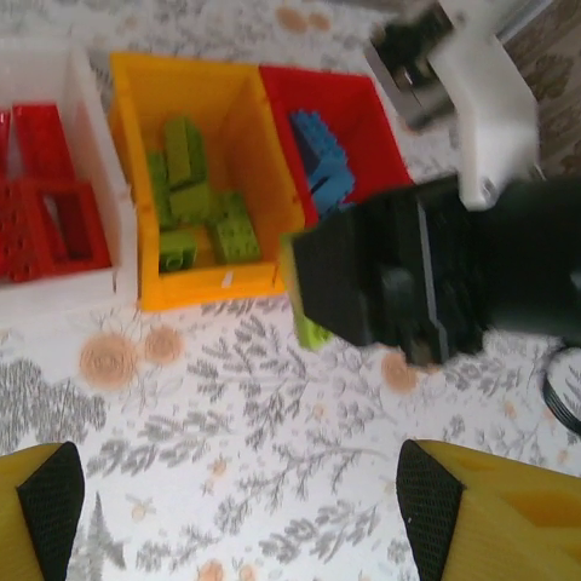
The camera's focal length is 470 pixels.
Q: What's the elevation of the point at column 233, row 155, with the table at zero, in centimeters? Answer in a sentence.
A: Measured up from the table, the point at column 233, row 155 is at 2.1 centimeters.
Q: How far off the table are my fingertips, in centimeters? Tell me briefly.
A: The tool tip's height over the table is 25.1 centimeters.
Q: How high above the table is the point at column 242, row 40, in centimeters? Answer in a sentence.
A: Measured up from the table, the point at column 242, row 40 is at 0.0 centimeters.
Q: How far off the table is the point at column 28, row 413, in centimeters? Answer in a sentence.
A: The point at column 28, row 413 is 0.0 centimeters above the table.
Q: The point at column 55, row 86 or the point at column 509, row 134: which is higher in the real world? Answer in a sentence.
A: The one that's higher is the point at column 509, row 134.
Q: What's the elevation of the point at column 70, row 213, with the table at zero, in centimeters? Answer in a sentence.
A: Measured up from the table, the point at column 70, row 213 is at 2.9 centimeters.
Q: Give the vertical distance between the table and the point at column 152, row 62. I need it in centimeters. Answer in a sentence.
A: Measured up from the table, the point at column 152, row 62 is at 7.8 centimeters.
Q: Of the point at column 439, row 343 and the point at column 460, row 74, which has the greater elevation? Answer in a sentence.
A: Of the point at column 439, row 343 and the point at column 460, row 74, the point at column 460, row 74 is higher.
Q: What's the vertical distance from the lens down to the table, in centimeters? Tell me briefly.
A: The lens's height over the table is 34.3 centimeters.
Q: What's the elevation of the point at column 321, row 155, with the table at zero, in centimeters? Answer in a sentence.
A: The point at column 321, row 155 is 5.4 centimeters above the table.
